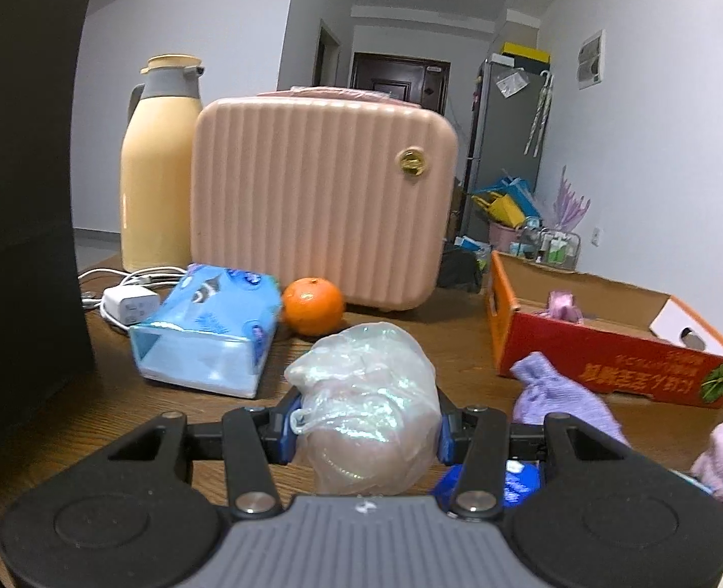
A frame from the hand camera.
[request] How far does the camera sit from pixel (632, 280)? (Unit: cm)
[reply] It's 126.6 centimeters away.
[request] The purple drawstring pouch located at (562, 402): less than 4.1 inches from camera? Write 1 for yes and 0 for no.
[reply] 0
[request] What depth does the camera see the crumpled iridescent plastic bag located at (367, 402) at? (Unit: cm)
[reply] About 11.6 centimeters from the camera.
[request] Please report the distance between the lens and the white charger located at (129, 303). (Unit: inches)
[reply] Approximately 13.0 inches.
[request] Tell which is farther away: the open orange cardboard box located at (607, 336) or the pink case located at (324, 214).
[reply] the pink case
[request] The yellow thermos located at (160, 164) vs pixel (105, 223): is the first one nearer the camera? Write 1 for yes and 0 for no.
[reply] 1
